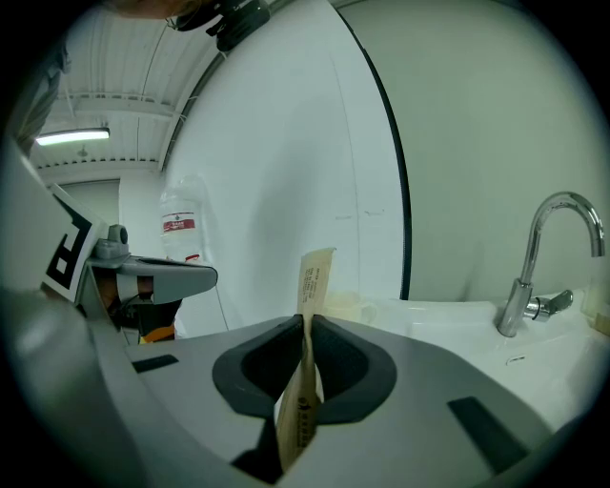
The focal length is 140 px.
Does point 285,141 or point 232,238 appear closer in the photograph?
point 285,141

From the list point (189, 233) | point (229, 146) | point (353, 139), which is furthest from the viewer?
point (189, 233)

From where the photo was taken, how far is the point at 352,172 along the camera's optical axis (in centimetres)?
29.7

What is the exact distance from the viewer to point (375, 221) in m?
0.283

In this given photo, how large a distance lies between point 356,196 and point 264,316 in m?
0.566

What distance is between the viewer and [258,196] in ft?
1.573

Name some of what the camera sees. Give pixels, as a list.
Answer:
- tube [311,315]

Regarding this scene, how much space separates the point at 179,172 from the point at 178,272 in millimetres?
2025

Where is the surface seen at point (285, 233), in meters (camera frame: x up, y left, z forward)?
(0.031, 0.061, 0.427)

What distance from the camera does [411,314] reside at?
238 millimetres

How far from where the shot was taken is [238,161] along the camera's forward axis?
20.95 inches

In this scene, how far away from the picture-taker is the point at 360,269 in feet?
1.025

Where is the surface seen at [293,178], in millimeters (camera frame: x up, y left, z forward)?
(185, 36, 389)

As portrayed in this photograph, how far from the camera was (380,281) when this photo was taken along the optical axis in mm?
288

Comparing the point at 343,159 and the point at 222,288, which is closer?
the point at 343,159

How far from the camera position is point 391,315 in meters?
0.260

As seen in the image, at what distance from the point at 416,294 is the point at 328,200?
375 millimetres

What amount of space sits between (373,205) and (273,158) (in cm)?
34.7
